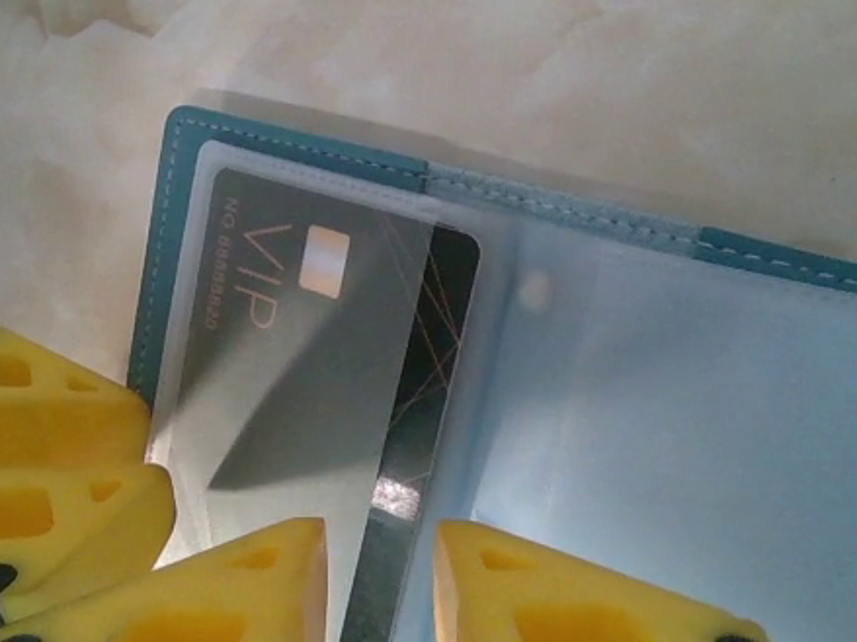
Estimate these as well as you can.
The fingertips would draw even with the card holder at 717,414 after a forward move of 22 mm.
In the left-right direction, the card holder at 717,414 is displaced from the claw by 49 mm to the right.
The gripper-frame vertical offset from the gripper line to the card holder at 717,414 comes out to 5 mm up.
